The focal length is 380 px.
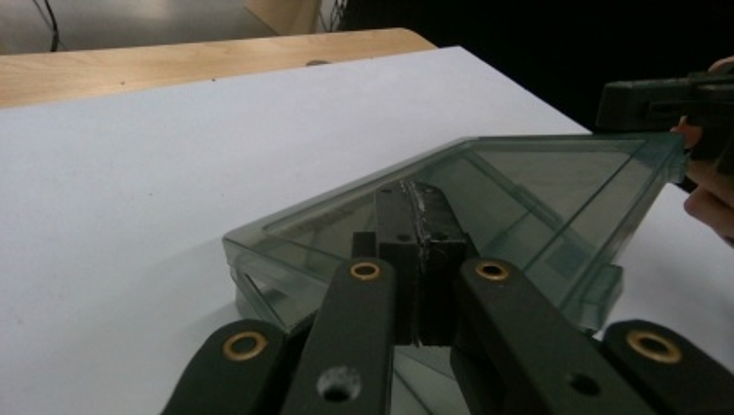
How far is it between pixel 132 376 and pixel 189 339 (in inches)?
0.99

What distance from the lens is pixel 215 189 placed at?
0.786 ft

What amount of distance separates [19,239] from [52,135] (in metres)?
0.081

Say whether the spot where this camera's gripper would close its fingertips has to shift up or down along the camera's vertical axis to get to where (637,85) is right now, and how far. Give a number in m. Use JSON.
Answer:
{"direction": "up", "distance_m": 0.073}

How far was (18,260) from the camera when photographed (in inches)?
6.91

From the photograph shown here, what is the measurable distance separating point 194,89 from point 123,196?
0.415 ft

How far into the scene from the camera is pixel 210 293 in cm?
19.2

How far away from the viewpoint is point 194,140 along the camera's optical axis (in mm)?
264

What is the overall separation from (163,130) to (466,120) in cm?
29.5

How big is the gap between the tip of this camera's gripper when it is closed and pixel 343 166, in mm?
186

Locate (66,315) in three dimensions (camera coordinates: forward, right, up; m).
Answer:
(0.166, -0.134, -0.048)

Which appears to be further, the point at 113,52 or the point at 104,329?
the point at 113,52

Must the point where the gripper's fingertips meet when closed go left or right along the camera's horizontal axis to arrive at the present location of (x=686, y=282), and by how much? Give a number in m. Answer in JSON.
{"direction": "right", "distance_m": 0.266}

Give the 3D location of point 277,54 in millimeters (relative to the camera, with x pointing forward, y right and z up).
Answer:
(431, -103, 177)

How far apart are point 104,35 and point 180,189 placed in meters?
1.656

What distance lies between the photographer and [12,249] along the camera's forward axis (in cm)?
17.8

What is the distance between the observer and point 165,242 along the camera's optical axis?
20.4 centimetres

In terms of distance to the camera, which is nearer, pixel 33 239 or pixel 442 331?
pixel 442 331

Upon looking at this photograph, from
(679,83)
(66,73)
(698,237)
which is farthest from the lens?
(698,237)

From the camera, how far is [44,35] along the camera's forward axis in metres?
1.351

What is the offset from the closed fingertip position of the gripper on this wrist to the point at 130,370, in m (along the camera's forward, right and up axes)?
(0.045, -0.110, -0.062)

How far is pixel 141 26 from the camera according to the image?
5.112 feet

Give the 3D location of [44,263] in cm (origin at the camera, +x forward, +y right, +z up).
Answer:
(17.8, -15.4, -2.7)

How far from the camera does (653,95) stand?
7.87 inches

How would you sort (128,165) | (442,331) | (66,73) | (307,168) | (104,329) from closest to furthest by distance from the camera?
1. (442,331)
2. (104,329)
3. (128,165)
4. (307,168)
5. (66,73)

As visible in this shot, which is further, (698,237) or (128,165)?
(698,237)

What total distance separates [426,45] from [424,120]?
10.42 inches
